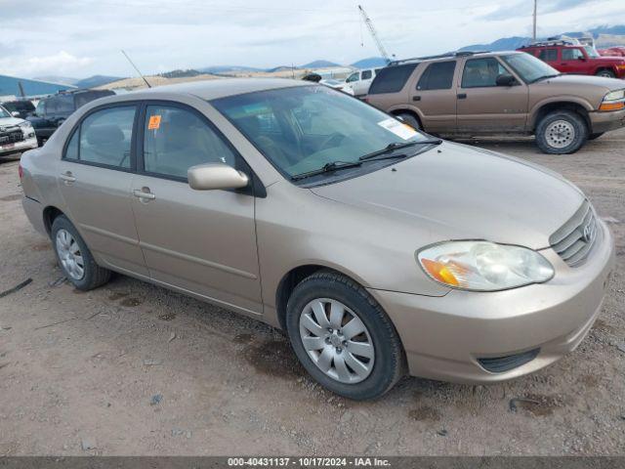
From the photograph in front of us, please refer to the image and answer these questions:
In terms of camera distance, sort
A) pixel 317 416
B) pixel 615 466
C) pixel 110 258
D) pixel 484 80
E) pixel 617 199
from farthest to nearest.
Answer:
pixel 484 80
pixel 617 199
pixel 110 258
pixel 317 416
pixel 615 466

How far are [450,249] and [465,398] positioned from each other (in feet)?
2.99

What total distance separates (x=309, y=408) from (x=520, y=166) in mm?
1954

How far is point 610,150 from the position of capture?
8.48 m

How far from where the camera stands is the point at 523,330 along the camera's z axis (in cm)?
225

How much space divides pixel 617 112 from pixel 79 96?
13.5 meters

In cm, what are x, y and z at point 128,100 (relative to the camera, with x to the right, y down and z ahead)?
(-133, -97, 378)

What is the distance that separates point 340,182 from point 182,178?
1.06 meters

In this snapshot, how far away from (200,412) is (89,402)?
69 cm

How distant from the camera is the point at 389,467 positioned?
234cm

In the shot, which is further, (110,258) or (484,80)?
(484,80)

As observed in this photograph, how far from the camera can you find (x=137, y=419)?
9.14ft

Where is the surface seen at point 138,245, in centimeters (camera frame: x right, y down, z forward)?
(-123, 8, 368)

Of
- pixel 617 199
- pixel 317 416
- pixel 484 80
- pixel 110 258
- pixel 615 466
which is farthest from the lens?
pixel 484 80

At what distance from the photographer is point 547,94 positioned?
27.2 feet

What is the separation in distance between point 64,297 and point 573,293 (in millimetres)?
3923

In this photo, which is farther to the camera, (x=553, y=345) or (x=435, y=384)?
(x=435, y=384)

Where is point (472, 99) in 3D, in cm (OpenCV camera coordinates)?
(278, -236, 909)

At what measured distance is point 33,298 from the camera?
14.7 ft

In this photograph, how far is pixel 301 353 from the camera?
2.92 m

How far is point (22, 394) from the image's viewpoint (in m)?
3.10

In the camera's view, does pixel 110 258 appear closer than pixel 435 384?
No

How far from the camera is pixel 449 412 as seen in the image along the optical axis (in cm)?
265
